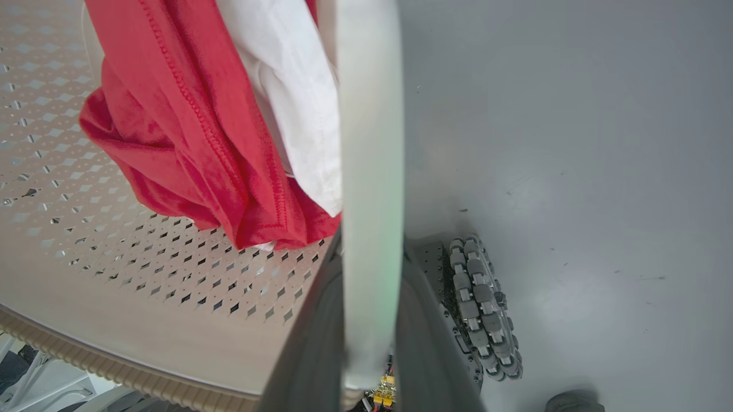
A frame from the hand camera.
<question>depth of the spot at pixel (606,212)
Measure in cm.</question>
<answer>Roughly 22.9 cm.</answer>
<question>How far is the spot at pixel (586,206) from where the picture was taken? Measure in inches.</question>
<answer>The depth is 9.0 in.</answer>
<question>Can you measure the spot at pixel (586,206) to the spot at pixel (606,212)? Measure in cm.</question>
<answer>Looks like 1.9 cm.</answer>
